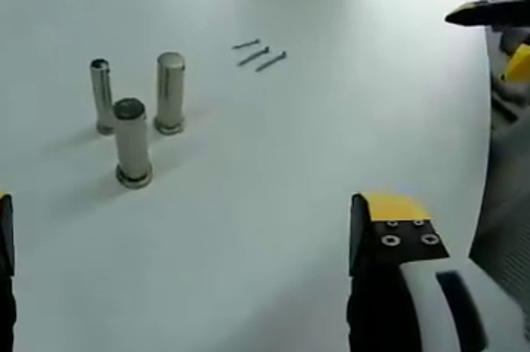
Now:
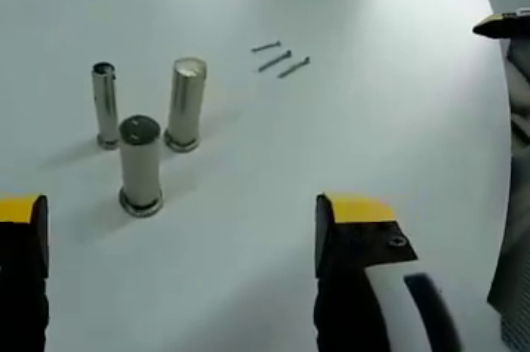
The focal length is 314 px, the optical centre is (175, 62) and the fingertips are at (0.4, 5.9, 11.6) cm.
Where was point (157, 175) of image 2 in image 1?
[146, 153]
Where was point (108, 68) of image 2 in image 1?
[103, 63]
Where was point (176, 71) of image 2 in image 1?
[160, 64]
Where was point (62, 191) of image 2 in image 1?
[62, 172]
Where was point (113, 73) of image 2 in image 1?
[107, 67]
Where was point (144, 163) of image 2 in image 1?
[134, 142]
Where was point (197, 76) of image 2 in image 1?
[177, 68]
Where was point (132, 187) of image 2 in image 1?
[126, 163]
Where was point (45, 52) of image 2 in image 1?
[45, 55]
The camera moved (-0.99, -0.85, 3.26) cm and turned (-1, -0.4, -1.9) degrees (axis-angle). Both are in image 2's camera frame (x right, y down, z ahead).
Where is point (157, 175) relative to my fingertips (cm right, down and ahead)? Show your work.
Same point in image 1: (146, 153)
Lens distortion: too large to triangulate
Estimated depth ≈ 15.6 cm
Right of the camera ≈ -1.0 cm
Down from the camera ≈ 5.9 cm
Offset = (right, down, depth) − fingertips = (-1.0, 5.9, 15.6) − (0.4, 5.9, 11.6) = (-1.4, 0.0, 4.0) cm
Between the fingers? no
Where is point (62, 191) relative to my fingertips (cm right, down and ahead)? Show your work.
Same point in image 1: (62, 172)
Lens distortion: too large to triangulate
Estimated depth ≈ 17.3 cm
Right of the camera ≈ -7.0 cm
Down from the camera ≈ 8.0 cm
Offset = (right, down, depth) − fingertips = (-7.0, 8.0, 17.3) − (0.4, 5.9, 11.6) = (-7.4, 2.1, 5.7) cm
Between the fingers? no
